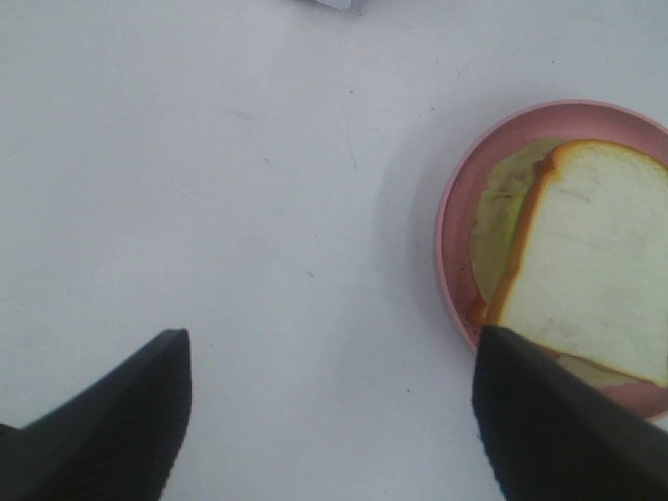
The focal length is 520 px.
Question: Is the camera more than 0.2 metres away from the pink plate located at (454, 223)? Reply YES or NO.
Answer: YES.

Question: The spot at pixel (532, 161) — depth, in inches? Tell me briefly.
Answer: The distance between the lens and the spot at pixel (532, 161) is 13.5 inches.

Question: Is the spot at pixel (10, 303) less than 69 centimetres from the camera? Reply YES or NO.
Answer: YES.

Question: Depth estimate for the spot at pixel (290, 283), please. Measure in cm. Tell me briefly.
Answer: Relative to the camera, the spot at pixel (290, 283) sits at a depth of 34.0 centimetres.

